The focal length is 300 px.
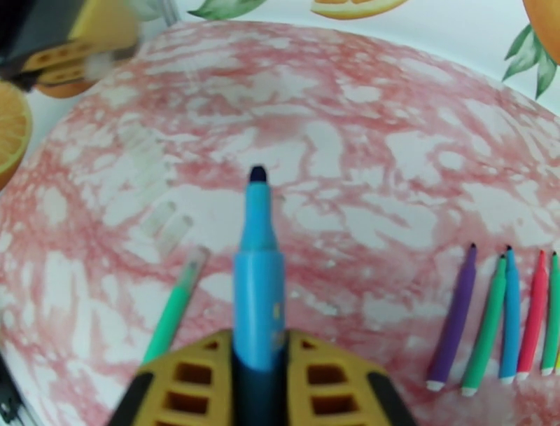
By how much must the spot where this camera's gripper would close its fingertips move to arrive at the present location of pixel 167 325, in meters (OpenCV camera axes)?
(-0.076, 0.045, 0.110)

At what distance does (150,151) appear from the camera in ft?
1.07

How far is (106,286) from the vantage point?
238 millimetres

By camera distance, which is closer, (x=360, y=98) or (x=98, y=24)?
(x=98, y=24)

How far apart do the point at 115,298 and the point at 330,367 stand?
0.749 feet

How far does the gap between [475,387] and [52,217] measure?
1.561 feet

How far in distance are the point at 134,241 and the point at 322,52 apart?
35.7 centimetres

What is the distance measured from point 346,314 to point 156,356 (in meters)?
0.15

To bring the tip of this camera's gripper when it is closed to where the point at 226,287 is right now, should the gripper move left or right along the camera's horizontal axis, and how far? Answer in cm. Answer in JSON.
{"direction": "left", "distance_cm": 3.2}

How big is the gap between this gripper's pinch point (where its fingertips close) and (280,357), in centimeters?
2.1

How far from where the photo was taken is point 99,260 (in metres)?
0.26

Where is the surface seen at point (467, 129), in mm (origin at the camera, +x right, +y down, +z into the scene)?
(238, -84, 268)

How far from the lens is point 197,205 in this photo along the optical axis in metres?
0.27

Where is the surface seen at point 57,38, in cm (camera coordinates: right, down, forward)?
(-9.0, -7.1, 8.5)

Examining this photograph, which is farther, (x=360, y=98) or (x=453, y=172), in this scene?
(x=360, y=98)

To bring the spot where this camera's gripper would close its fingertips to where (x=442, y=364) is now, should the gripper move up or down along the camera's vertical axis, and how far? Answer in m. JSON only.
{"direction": "down", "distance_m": 0.066}

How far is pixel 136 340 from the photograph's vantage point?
0.679 feet

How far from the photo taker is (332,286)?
210 millimetres

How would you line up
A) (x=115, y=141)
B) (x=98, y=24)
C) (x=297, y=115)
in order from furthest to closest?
1. (x=115, y=141)
2. (x=297, y=115)
3. (x=98, y=24)

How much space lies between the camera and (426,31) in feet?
1.17

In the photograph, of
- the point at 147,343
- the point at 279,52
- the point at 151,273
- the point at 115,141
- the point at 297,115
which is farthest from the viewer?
the point at 279,52

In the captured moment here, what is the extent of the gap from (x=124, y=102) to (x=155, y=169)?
188 millimetres

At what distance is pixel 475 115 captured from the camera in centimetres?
27.7

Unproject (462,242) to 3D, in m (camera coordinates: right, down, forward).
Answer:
(0.171, 0.035, 0.205)

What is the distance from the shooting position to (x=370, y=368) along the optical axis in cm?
6.1

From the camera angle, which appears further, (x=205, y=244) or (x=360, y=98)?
(x=360, y=98)

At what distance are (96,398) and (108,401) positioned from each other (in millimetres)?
14
